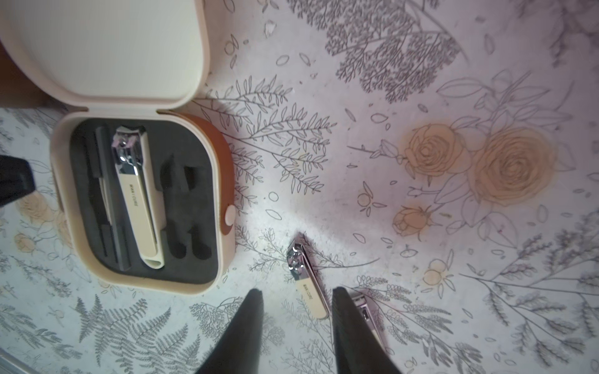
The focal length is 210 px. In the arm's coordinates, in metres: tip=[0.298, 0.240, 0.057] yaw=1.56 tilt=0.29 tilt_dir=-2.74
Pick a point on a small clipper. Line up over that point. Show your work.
Small clipper: at (306, 284)
Where the gripper would land: (304, 261)
Error right in the picture ≈ 0.001 m
Error up in the picture ≈ -0.016 m
Picture right, in the arm's axes = (cos(yaw), sin(yaw)) = (cos(1.56), sin(1.56)) = (0.011, 1.000)
Picture up, in the arm's axes = (-sin(yaw), cos(yaw)) = (-1.000, 0.011)
Move = error right · picture right + error up · picture up = 0.001 · (0.011, 1.000) + (-0.016) · (-1.000, 0.011) = (0.016, 0.001) m
Target = tip + move = (0.298, 0.240) + (0.016, 0.001) = (0.314, 0.241) m
Length of the move = √(0.016² + 0.001²) = 0.016 m
Already lined up (within 0.02 m)? 0.016 < 0.02, so yes
